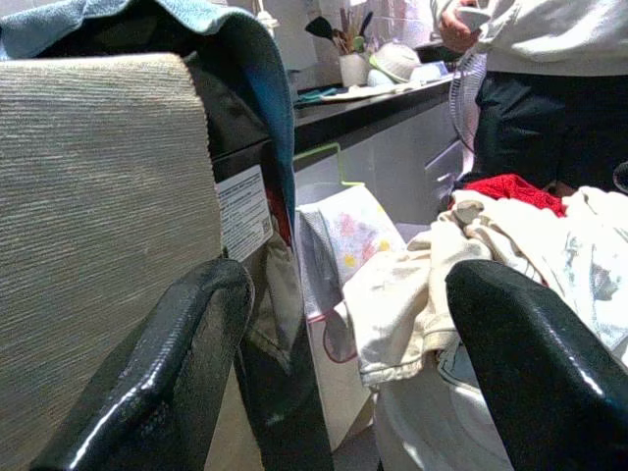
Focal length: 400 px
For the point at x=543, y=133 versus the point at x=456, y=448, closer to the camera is the point at x=456, y=448.
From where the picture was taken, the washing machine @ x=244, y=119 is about 0.257 m away.
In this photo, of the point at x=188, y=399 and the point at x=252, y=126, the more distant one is the point at x=252, y=126.
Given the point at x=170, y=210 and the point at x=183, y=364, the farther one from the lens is the point at x=170, y=210.
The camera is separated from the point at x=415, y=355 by 0.341 m.
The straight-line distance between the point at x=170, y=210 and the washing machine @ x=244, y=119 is 0.098 m.
